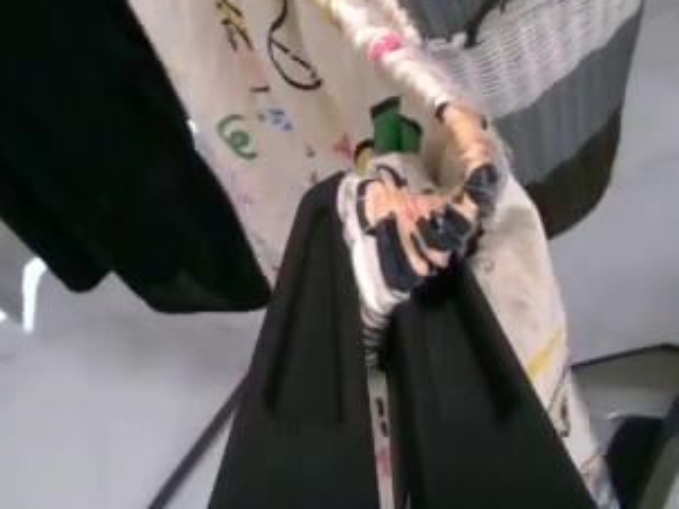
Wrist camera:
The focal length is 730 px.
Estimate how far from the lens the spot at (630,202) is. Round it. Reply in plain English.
It's about 119 centimetres away.

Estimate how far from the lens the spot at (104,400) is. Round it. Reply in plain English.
It's about 130 centimetres away.

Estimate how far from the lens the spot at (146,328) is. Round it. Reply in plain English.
It's about 136 centimetres away.

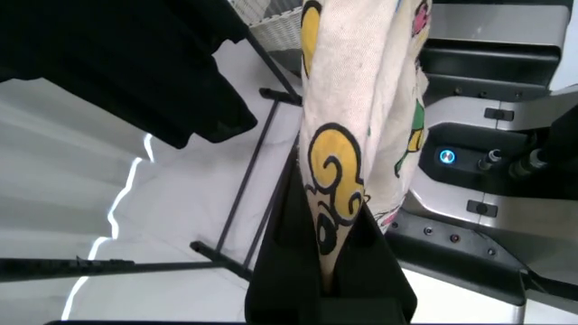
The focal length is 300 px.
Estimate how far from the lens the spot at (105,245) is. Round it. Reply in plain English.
It's about 142 centimetres away.

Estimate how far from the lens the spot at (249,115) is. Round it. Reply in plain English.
It's about 88 centimetres away.

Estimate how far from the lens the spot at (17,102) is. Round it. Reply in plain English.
It's about 101 centimetres away.

